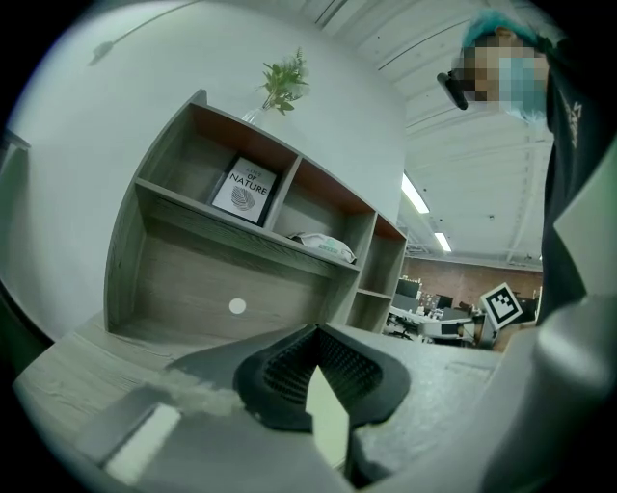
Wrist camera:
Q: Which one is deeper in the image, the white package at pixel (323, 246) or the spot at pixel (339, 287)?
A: Of the spot at pixel (339, 287) and the white package at pixel (323, 246), the more remote from the camera is the spot at pixel (339, 287).
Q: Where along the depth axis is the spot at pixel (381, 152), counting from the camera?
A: From the viewpoint of this photo, the spot at pixel (381, 152) is 696 millimeters away.
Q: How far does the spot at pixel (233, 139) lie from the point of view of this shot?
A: In this image, the depth of the spot at pixel (233, 139) is roughly 298 millimeters.
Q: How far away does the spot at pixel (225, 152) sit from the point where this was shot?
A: The distance from the camera to the spot at pixel (225, 152) is 335 millimeters.
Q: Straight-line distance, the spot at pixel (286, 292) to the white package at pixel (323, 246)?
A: The segment joining the spot at pixel (286, 292) and the white package at pixel (323, 246) has a length of 204 millimeters.
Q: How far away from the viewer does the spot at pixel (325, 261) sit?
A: In this image, the depth of the spot at pixel (325, 261) is roughly 495 millimeters.
